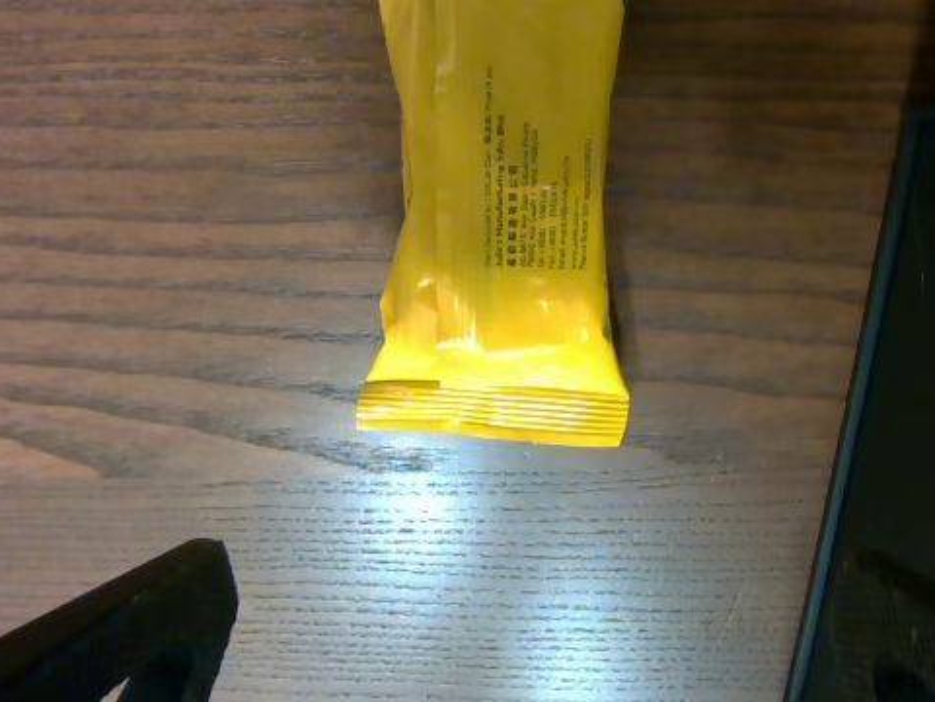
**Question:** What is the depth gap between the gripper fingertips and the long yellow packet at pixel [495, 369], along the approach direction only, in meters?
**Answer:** I'd say 0.058 m.

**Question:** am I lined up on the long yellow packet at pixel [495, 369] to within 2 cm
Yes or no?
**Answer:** yes

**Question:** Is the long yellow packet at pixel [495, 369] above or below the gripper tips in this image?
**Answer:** In the image, the long yellow packet at pixel [495, 369] is above the gripper tips.

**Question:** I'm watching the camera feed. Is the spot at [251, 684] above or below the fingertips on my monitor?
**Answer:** In the frame, the spot at [251, 684] is below the fingertips.

